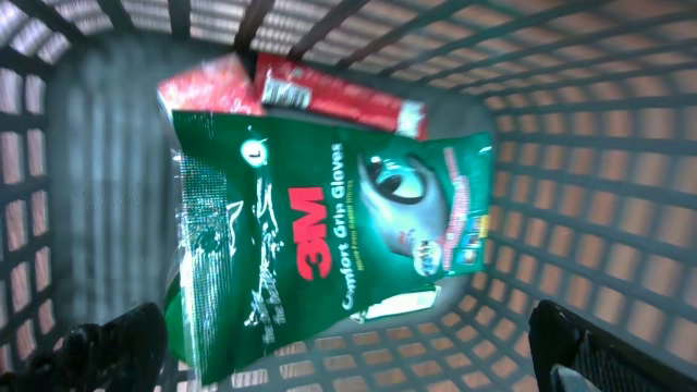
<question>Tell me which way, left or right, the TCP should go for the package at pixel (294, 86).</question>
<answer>left</answer>
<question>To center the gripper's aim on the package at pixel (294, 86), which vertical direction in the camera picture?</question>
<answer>up</answer>
